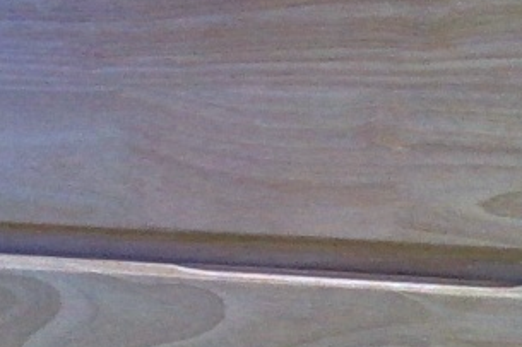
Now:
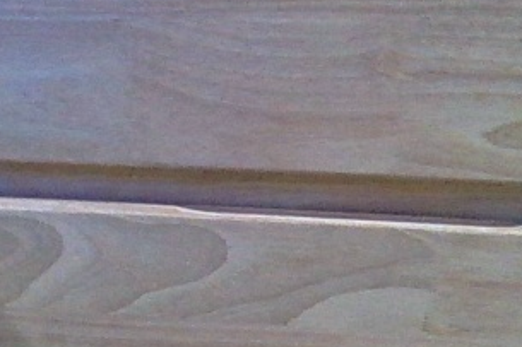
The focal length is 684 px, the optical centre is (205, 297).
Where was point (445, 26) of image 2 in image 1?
[442, 101]
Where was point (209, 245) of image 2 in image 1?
[207, 303]
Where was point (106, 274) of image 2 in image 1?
[104, 329]
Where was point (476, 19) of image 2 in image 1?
[473, 95]
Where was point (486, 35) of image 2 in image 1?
[483, 110]
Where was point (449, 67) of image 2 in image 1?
[446, 140]
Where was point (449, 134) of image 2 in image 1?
[445, 202]
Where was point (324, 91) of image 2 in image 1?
[321, 161]
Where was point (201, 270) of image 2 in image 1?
[198, 327]
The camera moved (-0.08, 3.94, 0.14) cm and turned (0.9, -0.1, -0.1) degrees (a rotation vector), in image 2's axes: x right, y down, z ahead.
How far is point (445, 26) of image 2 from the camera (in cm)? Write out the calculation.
In image 1: (442, 101)
Lens distortion: small
Corrected for the turn = (442, 101) rotated by (-0.9, 0.1, 0.1) degrees = (443, 113)
Shift in y = 113 − 26 = 87 px
Pixels from centre = 113 − 297 = -184 px
Depth = (focal length × move down − pixels from centre × move ahead) / shift = (684 × 3.94 − (-184) × 0.14) / 87 = (2694.96 − (-25.76)) / 87 = 2720.72 / 87 = 31.3 cm
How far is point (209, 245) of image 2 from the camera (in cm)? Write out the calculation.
In image 1: (207, 303)
Lens distortion: small
Corrected for the turn = (207, 303) rotated by (-0.9, 0.1, 0.1) degrees = (208, 314)
Shift in y = 314 − 245 = 69 px
Pixels from centre = 314 − 297 = 17 px
Depth = (focal length × move down − pixels from centre × move ahead) / shift = (684 × 3.94 − 17 × 0.14) / 69 = (2694.96 − 2.38) / 69 = 2692.58 / 69 = 39.0 cm
